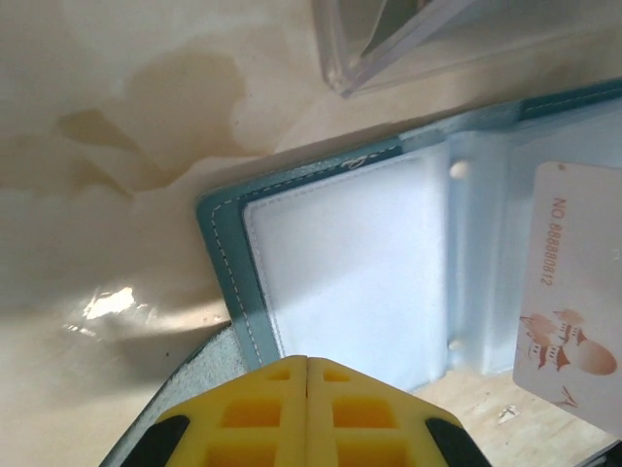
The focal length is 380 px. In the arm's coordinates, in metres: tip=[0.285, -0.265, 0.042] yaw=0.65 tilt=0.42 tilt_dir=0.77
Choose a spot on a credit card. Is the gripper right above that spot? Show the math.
Credit card: at (573, 292)
Where the gripper would land: (280, 332)
Offset right in the image ~ 0.065 m
Offset up in the image ~ 0.018 m
Image right, in the arm's axes = (cos(yaw), sin(yaw)) = (cos(0.65), sin(0.65)) = (0.796, 0.605)
Image up, in the arm's axes = (-sin(yaw), cos(yaw)) = (-0.605, 0.796)
Move = offset right * image right + offset up * image up = 0.065 * (0.796, 0.605) + 0.018 * (-0.605, 0.796) = (0.041, 0.054) m
Goal = tip + move = (0.285, -0.265) + (0.041, 0.054) = (0.326, -0.211) m
Length of the move = sqrt(0.041**2 + 0.054**2) = 0.068 m
Lined up (within 0.02 m)? 0.068 >= 0.02, so no
